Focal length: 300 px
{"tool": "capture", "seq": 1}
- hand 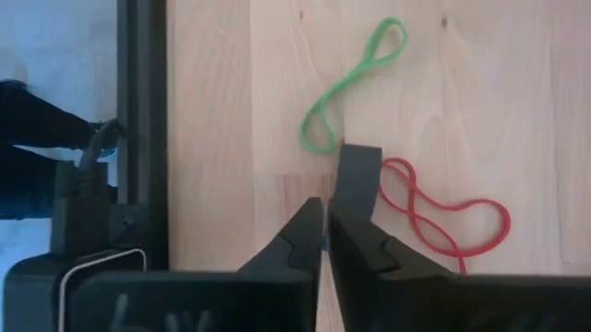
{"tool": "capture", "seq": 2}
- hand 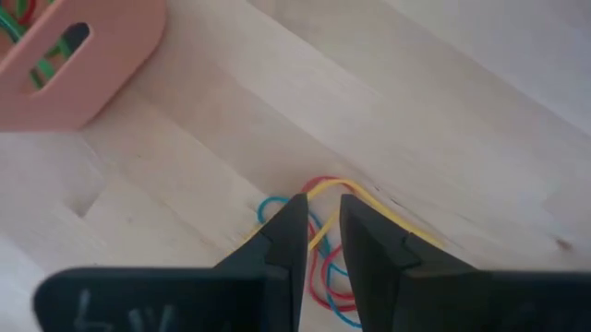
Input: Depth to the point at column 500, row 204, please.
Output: 0.171 metres
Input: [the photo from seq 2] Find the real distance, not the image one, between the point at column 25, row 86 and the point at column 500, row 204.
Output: 0.259 metres
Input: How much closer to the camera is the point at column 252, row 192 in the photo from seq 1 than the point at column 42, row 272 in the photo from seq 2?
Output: 0.056 metres
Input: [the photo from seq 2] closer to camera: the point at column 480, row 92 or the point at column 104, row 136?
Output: the point at column 480, row 92
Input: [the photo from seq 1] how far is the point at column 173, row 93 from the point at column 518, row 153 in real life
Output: 0.171 metres
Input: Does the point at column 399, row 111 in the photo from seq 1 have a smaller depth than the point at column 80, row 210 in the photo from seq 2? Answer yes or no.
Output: yes
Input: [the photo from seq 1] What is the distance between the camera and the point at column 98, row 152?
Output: 0.141 metres
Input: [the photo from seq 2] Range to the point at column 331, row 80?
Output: 0.187 metres
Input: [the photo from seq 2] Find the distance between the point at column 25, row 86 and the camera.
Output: 0.146 metres
